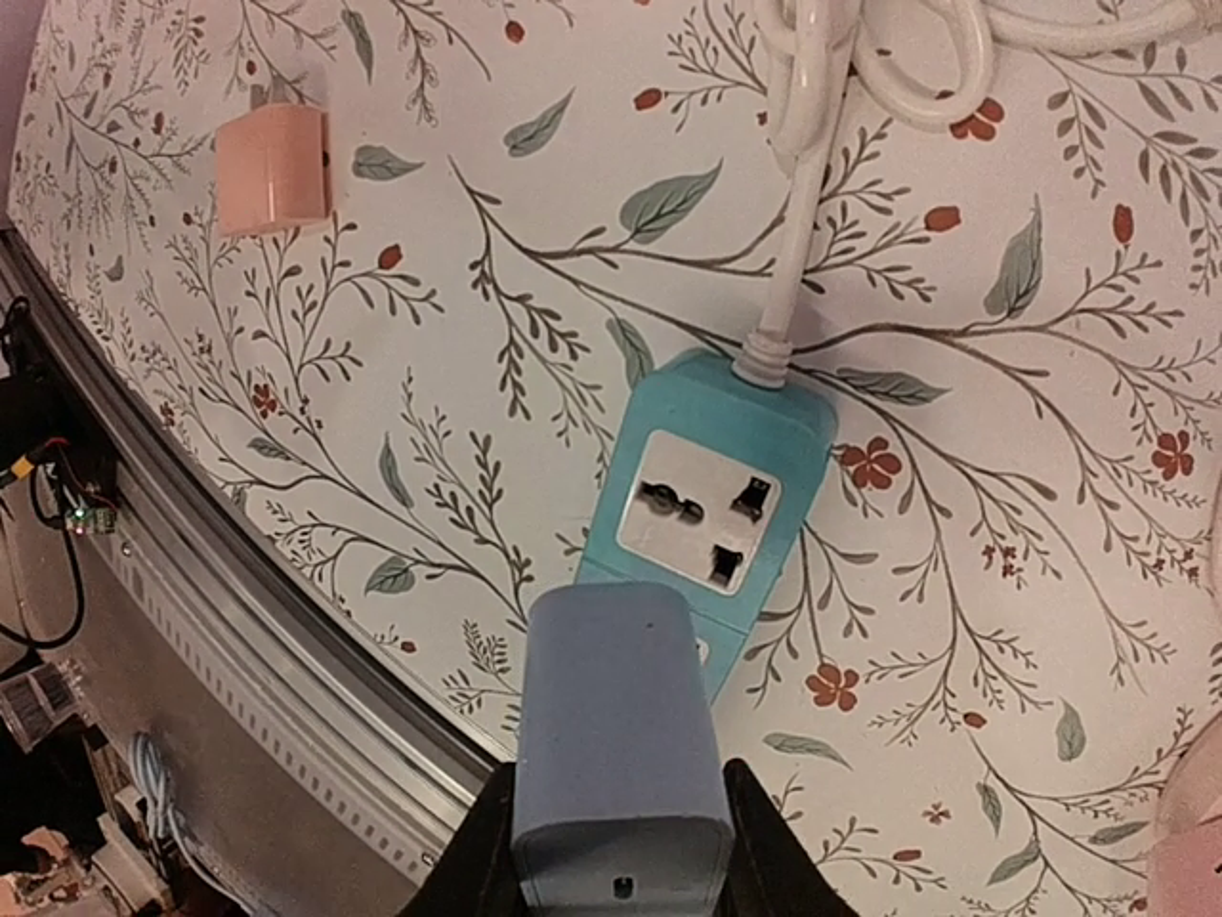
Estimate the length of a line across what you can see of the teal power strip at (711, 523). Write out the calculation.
Physical size ≈ 4.8 cm
Opposite edges: (605, 480), (787, 555)
Size in the image = √((787 − 605)² + (555 − 480)²) = 197 px
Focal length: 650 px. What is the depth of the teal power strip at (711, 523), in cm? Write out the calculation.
Distance from the camera = focal length × physical size ÷ size in the image = 650 × 4.8 ÷ 197 = 15.8 cm
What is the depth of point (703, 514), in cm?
15.5
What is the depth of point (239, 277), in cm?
23.7
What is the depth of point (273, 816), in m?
0.384
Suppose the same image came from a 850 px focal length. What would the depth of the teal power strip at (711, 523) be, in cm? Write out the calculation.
Distance from the camera = focal length × physical size ÷ size in the image = 850 × 4.8 ÷ 197 = 20.7 cm
